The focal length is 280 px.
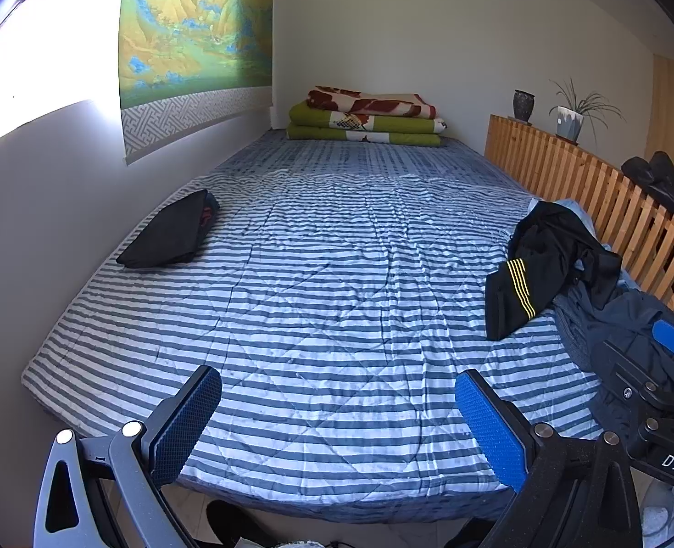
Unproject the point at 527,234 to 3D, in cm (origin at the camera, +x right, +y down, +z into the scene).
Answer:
(44.7, -9.6, 55.9)

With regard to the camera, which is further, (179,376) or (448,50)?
(448,50)

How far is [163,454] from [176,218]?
0.721 meters

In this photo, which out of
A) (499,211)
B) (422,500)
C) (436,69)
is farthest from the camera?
(436,69)

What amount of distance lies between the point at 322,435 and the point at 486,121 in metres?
2.167

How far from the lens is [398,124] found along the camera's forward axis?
143.3cm

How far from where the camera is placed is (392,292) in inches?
19.49

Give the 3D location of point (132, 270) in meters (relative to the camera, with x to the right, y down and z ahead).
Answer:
(-0.482, -0.011, 0.549)

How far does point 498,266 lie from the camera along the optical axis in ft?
1.655

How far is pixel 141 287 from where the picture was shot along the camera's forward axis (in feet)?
1.649

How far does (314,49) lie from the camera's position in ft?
4.907

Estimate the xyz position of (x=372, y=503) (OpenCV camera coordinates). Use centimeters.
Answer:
(3.7, 23.8, 22.4)

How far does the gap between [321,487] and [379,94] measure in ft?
6.537

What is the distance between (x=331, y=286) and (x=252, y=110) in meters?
1.406

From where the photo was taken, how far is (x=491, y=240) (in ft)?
2.085

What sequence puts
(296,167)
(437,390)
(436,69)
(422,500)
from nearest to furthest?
(422,500) → (437,390) → (296,167) → (436,69)

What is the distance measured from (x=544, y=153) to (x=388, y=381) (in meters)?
1.191

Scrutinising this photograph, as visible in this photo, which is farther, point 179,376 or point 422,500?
point 179,376

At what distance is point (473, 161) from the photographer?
1.322m

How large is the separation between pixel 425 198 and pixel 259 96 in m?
1.313

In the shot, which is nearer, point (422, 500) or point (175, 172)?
point (422, 500)

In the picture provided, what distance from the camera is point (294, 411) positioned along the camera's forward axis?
323 mm

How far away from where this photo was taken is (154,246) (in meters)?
0.579
